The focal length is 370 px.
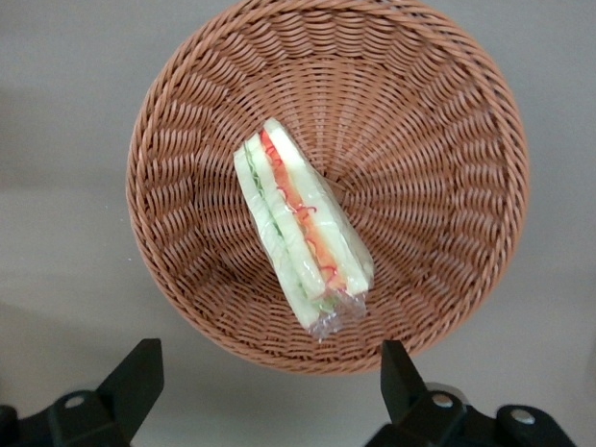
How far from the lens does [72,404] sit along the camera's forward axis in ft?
0.338

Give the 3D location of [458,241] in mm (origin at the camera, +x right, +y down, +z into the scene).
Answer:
(132, 15, 306)

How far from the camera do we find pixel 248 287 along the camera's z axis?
343 mm

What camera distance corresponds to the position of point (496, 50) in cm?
28.8

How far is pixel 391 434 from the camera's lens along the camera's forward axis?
0.084 metres

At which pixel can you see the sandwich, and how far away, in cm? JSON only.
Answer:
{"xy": [301, 226], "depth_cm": 23.1}

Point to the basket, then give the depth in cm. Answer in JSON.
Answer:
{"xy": [424, 135], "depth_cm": 29.5}

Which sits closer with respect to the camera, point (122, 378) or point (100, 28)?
point (122, 378)

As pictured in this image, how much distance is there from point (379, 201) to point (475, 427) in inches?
8.88

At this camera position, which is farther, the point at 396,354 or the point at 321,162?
the point at 321,162

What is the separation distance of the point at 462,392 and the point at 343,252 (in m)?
0.267

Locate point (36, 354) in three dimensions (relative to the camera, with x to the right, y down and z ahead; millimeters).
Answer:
(-270, 135, 384)

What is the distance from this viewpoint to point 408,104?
290 millimetres

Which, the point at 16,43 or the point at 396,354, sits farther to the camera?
the point at 16,43

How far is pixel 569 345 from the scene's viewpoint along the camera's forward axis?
360 mm

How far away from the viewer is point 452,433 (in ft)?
0.299

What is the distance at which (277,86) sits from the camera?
291 mm

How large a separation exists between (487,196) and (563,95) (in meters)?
0.108

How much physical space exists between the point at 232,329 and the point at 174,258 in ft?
0.252
